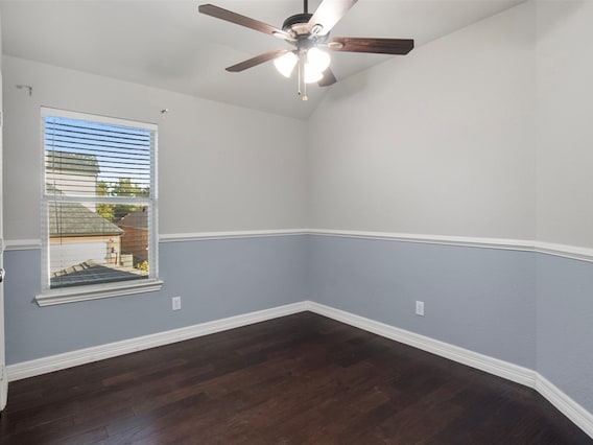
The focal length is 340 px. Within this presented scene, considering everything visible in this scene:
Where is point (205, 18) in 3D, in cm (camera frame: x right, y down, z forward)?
(-66, -149, 246)

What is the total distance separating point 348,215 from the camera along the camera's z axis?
3.63 meters

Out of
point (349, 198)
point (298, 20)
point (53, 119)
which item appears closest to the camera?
point (298, 20)

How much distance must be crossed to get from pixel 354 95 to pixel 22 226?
3.08 m

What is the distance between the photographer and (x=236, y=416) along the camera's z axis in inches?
79.2

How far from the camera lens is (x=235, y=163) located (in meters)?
3.55

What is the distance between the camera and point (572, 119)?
1.93m

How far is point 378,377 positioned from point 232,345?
1331 mm

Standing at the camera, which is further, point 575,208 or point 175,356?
point 175,356

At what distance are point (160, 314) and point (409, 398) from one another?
7.20 ft

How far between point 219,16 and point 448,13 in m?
1.72

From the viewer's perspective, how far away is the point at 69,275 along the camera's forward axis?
2685 mm

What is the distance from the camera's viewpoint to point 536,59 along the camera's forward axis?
2.19 m

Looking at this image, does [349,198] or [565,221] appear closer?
[565,221]

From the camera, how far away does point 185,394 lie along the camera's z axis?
2.25 meters

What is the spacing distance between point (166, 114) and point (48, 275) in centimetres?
163

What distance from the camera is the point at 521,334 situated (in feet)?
7.55

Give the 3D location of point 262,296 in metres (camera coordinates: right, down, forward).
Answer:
(-0.37, 0.82, 3.74)

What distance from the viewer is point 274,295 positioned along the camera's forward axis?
3836 millimetres

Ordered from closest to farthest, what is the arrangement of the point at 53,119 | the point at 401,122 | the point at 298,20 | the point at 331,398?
the point at 298,20
the point at 331,398
the point at 53,119
the point at 401,122

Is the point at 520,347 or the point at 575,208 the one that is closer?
the point at 575,208

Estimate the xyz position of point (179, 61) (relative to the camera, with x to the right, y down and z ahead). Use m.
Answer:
(-0.98, -1.35, 2.84)

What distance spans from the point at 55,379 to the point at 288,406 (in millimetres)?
1709
